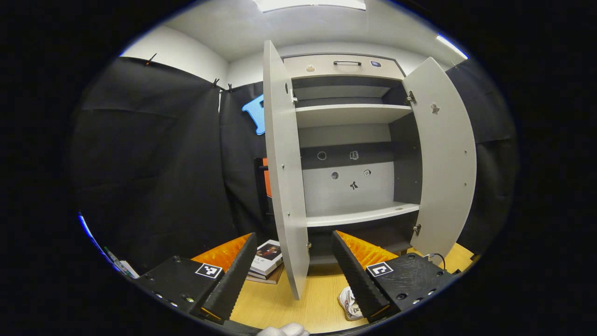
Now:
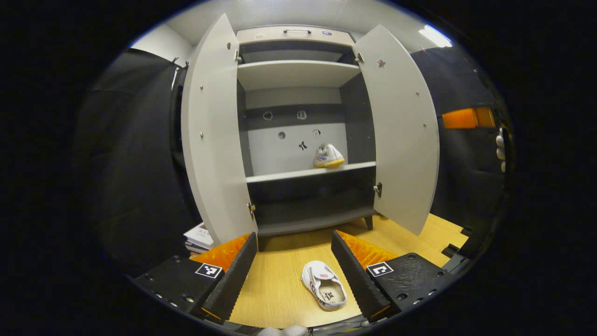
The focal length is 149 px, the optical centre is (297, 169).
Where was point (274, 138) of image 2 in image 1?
[328, 178]
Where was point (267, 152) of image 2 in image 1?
[321, 192]
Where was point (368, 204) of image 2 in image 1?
[406, 241]
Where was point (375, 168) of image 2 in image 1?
[418, 211]
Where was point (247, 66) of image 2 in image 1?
[305, 110]
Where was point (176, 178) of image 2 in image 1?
[226, 204]
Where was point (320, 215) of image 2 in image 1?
hidden
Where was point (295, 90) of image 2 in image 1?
[346, 128]
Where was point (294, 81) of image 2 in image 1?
[347, 121]
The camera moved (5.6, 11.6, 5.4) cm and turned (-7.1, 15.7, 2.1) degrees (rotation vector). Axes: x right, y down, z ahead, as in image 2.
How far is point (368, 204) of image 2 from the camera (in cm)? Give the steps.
Same point in image 1: (406, 241)
Lens distortion: too large to triangulate
Depth by eye ≈ 54.9 cm
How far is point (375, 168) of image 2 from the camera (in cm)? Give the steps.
Same point in image 1: (418, 211)
Lens distortion: too large to triangulate
Depth by eye ≈ 50.1 cm
